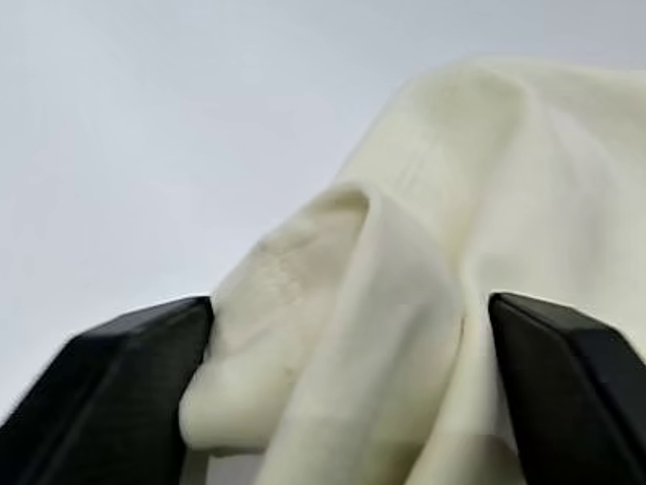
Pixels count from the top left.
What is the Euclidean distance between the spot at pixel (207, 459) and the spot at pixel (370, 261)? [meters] 0.043 m
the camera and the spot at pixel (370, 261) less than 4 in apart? yep
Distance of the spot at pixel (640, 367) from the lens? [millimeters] 58 mm
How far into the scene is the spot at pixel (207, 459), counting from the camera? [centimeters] 8.1 cm
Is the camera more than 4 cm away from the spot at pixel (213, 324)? yep
